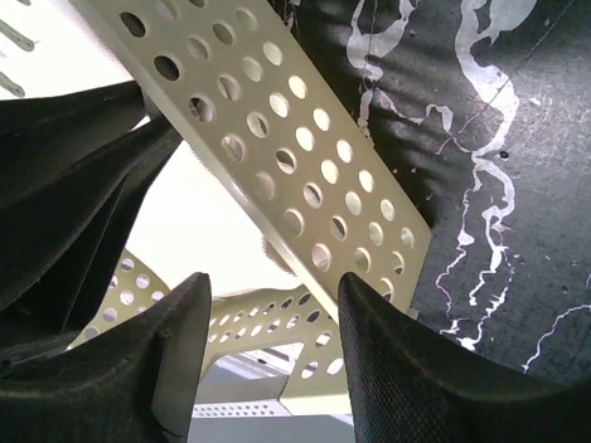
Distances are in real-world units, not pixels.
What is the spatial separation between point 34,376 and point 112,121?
3.84 inches

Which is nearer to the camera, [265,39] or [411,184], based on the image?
[265,39]

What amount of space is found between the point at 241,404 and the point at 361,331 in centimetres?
12.9

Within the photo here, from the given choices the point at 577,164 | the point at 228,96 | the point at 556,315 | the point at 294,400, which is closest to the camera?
the point at 228,96

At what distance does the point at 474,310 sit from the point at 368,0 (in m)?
0.15

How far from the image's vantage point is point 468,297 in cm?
23.7

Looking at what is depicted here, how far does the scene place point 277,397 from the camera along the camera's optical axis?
0.21 m

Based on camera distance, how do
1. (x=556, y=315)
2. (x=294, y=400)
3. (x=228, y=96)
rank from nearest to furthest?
(x=228, y=96) < (x=294, y=400) < (x=556, y=315)

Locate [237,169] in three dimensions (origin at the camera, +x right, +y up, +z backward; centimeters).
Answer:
(-1.7, 1.5, -14.1)

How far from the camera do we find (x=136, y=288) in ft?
1.06

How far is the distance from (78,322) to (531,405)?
0.456ft

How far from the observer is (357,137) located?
0.649 feet

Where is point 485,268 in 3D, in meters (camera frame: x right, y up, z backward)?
(0.085, -0.021, -0.222)

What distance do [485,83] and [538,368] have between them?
0.15 meters

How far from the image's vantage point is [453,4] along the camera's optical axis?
0.533ft

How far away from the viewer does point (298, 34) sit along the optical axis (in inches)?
7.63

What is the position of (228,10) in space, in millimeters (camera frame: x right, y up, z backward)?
(-23, 72, -166)

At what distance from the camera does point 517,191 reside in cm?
19.3

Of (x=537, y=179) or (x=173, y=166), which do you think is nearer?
(x=537, y=179)

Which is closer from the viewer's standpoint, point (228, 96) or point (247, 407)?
point (228, 96)

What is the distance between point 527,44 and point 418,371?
0.13 m

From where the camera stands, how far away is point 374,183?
0.20 metres

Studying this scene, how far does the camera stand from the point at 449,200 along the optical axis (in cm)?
21.0
